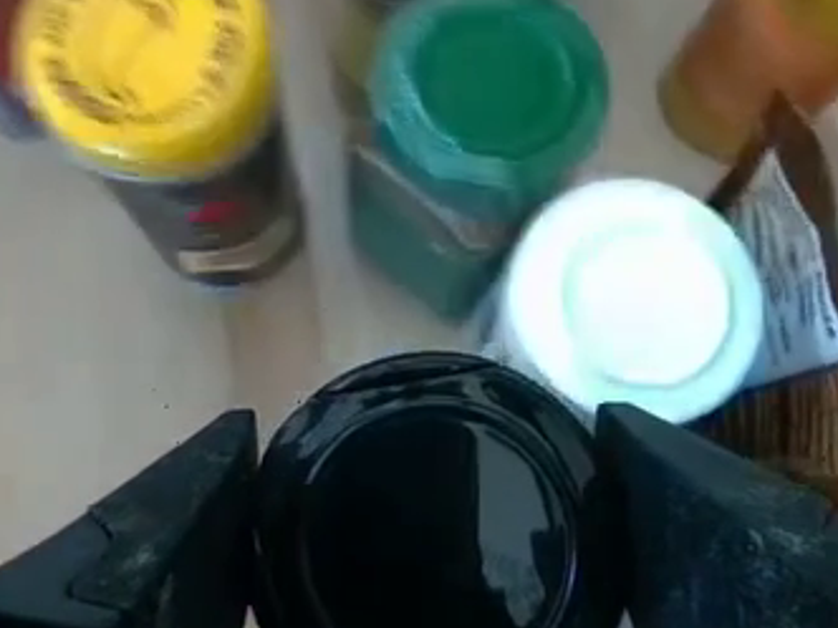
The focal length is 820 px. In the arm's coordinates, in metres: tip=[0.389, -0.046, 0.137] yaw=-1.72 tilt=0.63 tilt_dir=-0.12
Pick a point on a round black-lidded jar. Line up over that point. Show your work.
Round black-lidded jar: at (420, 546)
Going straight down, the gripper lands at: (422, 442)
Gap right in the image: about -0.002 m
Gap up in the image: about -0.013 m
Image right, in the arm's axes = (cos(yaw), sin(yaw)) = (cos(-1.72), sin(-1.72)) = (-0.149, -0.989)
Image up, in the arm's axes = (-sin(yaw), cos(yaw)) = (0.989, -0.149)
Move = gap right * image right + gap up * image up = -0.002 * (-0.149, -0.989) + (-0.013) * (0.989, -0.149) = (-0.013, 0.004) m
New position = tip + move = (0.389, -0.046) + (-0.013, 0.004) = (0.376, -0.042) m
Distance to move = sqrt((-0.013)^2 + 0.004^2) = 0.014 m
Lined up before moving (within 0.02 m)? 0.014 < 0.02, so yes
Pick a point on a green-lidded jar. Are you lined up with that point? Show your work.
Green-lidded jar: at (485, 92)
Going straight down, the gripper lands at: (422, 442)
Gap right in the image: about 0.016 m
Gap up in the image: about 0.069 m
Image right, in the arm's axes = (cos(yaw), sin(yaw)) = (cos(-1.72), sin(-1.72)) = (-0.149, -0.989)
Image up, in the arm's axes = (-sin(yaw), cos(yaw)) = (0.989, -0.149)
Move = gap right * image right + gap up * image up = 0.016 * (-0.149, -0.989) + 0.069 * (0.989, -0.149) = (0.066, -0.026) m
New position = tip + move = (0.389, -0.046) + (0.066, -0.026) = (0.455, -0.072) m
Distance to move = sqrt(0.066^2 + (-0.026)^2) = 0.071 m
Lined up (within 0.02 m)? 0.071 >= 0.02, so no
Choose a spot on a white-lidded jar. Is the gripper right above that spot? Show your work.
White-lidded jar: at (622, 303)
Going straight down, the gripper lands at: (422, 442)
Gap right in the image: about 0.038 m
Gap up in the image: about 0.028 m
Image right, in the arm's axes = (cos(yaw), sin(yaw)) = (cos(-1.72), sin(-1.72)) = (-0.149, -0.989)
Image up, in the arm's axes = (-sin(yaw), cos(yaw)) = (0.989, -0.149)
Move = gap right * image right + gap up * image up = 0.038 * (-0.149, -0.989) + 0.028 * (0.989, -0.149) = (0.022, -0.042) m
New position = tip + move = (0.389, -0.046) + (0.022, -0.042) = (0.411, -0.088) m
Distance to move = sqrt(0.022^2 + (-0.042)^2) = 0.047 m
Lined up (within 0.02 m)? 0.047 >= 0.02, so no
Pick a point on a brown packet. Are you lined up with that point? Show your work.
Brown packet: at (808, 331)
Going straight down, the gripper lands at: (422, 442)
Gap right in the image: about 0.075 m
Gap up in the image: about 0.023 m
Image right, in the arm's axes = (cos(yaw), sin(yaw)) = (cos(-1.72), sin(-1.72)) = (-0.149, -0.989)
Image up, in the arm's axes = (-sin(yaw), cos(yaw)) = (0.989, -0.149)
Move = gap right * image right + gap up * image up = 0.075 * (-0.149, -0.989) + 0.023 * (0.989, -0.149) = (0.012, -0.078) m
New position = tip + move = (0.389, -0.046) + (0.012, -0.078) = (0.401, -0.124) m
Distance to move = sqrt(0.012^2 + (-0.078)^2) = 0.079 m
Lined up (within 0.02 m)? 0.079 >= 0.02, so no
